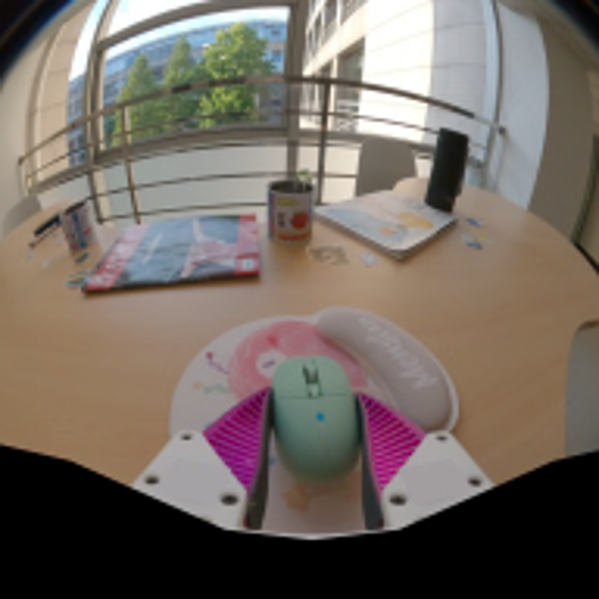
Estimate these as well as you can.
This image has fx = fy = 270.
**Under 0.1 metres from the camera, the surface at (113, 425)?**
No

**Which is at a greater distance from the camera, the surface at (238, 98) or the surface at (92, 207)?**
The surface at (92, 207) is the more distant one.

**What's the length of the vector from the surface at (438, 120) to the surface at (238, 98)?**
I get 1.37 metres.

